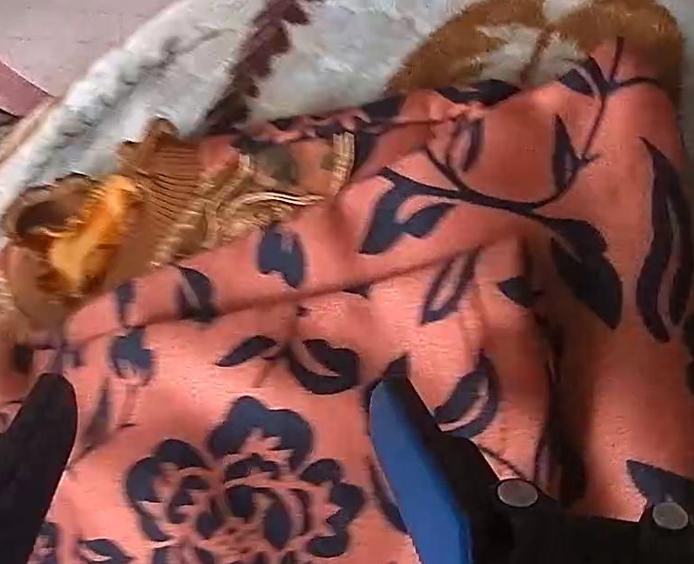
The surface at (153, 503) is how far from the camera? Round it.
0.16 meters.
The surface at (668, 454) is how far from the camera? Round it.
0.11 meters.
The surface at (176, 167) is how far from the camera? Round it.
0.23 meters.
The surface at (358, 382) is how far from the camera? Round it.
0.15 meters.
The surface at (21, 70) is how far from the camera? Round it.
0.41 meters.
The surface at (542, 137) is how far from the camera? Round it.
0.14 meters.
